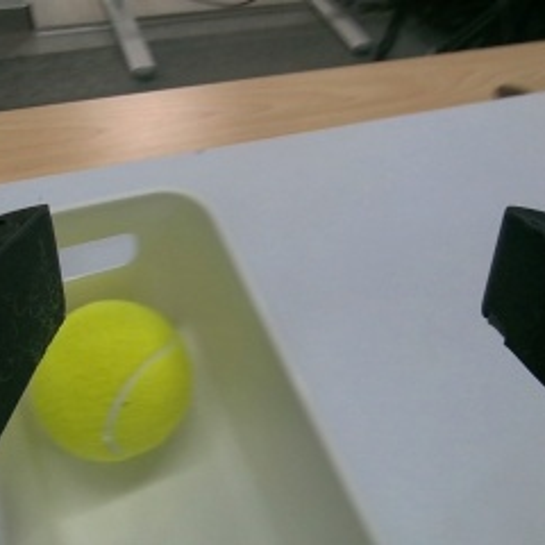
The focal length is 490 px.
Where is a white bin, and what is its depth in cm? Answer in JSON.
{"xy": [296, 453], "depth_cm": 17.3}
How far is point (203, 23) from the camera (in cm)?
174.8
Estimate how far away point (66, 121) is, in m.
0.387
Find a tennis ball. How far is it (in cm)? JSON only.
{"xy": [112, 380], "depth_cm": 19.1}
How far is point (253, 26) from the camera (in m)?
1.792
